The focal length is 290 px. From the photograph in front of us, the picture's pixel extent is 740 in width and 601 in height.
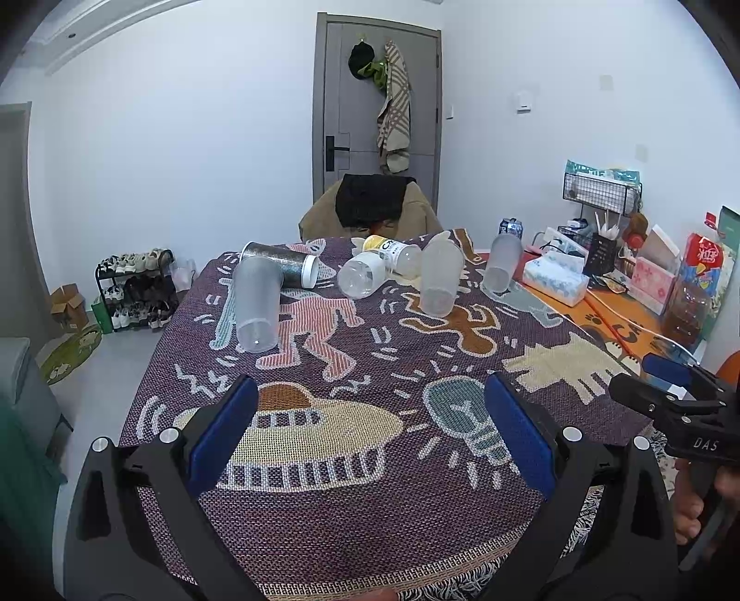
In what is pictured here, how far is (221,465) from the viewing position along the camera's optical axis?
2.85 inches

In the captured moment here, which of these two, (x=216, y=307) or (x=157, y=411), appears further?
(x=216, y=307)

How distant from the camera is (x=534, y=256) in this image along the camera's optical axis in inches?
29.25

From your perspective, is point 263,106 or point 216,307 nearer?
point 216,307

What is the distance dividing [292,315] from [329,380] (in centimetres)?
16.3

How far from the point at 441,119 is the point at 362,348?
196.2cm

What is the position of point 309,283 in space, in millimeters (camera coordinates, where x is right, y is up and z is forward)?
(-108, 24, 500)

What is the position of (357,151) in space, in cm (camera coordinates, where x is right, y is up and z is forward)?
(-8.1, 95.3, 170.4)

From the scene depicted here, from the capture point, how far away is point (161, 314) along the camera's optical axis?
1.551m

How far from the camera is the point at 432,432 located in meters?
0.250

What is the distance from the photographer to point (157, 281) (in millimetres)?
1507

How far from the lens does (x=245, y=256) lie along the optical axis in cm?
47.7

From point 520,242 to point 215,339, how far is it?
0.663 metres

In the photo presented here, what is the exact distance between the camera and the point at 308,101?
1462 millimetres

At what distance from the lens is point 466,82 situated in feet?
4.367

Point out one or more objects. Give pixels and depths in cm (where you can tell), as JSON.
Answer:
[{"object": "chair", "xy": [422, 216], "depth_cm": 103.6}, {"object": "clear bottle-like cup", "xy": [361, 278]}, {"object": "glittery dark cup", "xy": [286, 267], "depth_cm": 48.6}]

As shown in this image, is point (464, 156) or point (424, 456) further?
point (464, 156)

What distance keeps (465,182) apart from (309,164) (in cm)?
100.0
